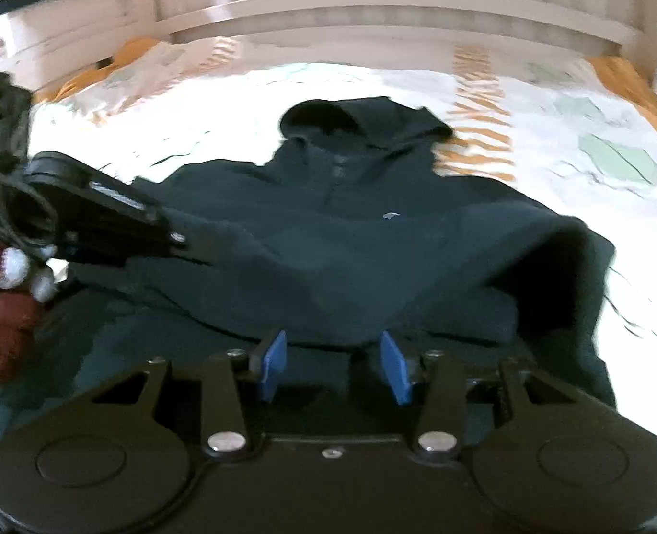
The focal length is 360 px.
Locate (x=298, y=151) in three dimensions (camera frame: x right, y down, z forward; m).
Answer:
(-0.034, -0.130, 0.386)

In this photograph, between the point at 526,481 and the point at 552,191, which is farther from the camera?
the point at 552,191

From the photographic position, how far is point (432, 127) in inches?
15.89

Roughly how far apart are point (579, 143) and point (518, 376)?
0.50 meters

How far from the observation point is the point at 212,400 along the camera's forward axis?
0.07 metres

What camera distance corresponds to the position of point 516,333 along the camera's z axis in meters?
0.17

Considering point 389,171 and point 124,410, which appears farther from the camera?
point 389,171

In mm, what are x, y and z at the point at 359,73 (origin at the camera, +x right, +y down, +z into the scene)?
(67, -428, 705)

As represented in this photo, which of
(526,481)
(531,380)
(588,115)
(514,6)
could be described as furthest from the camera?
(514,6)

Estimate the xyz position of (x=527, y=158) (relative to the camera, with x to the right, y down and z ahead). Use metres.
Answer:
(0.246, -0.133, 0.377)

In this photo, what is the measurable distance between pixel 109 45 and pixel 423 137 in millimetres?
1347

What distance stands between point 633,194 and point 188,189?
50.5 cm

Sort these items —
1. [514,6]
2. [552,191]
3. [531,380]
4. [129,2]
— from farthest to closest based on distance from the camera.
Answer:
[129,2]
[514,6]
[552,191]
[531,380]

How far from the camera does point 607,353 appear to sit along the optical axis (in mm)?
171

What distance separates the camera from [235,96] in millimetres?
688

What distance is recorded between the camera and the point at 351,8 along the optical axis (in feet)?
3.13

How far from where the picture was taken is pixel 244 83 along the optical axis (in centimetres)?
76.7

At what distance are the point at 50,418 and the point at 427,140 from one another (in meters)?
0.43

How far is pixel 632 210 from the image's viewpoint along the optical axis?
0.911 ft

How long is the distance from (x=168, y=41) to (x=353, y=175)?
139.9cm

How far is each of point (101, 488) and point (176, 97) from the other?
0.93 m

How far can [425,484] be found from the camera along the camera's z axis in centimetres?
4.7

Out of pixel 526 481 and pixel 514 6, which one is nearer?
pixel 526 481
